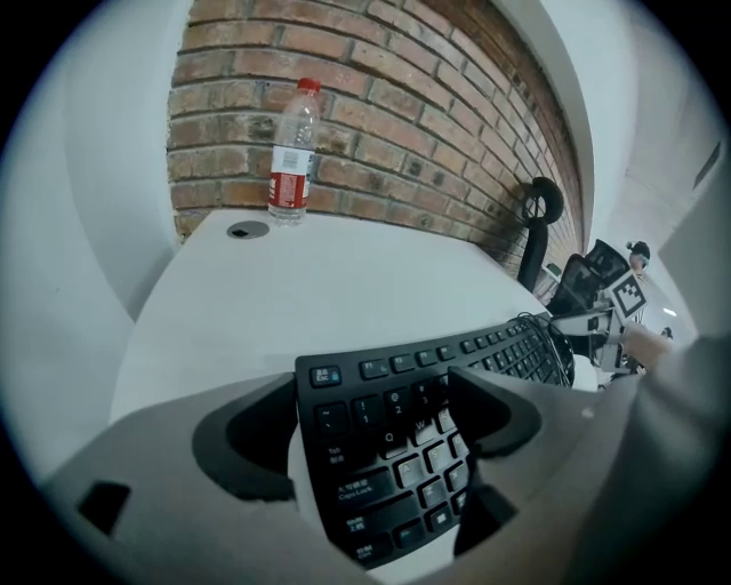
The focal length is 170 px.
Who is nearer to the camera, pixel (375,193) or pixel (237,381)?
pixel (237,381)
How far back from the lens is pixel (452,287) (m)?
0.285 metres
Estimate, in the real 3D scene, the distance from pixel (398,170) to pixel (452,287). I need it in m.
0.279 metres
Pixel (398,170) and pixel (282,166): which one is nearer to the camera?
pixel (282,166)
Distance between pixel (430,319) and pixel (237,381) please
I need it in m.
0.204 metres
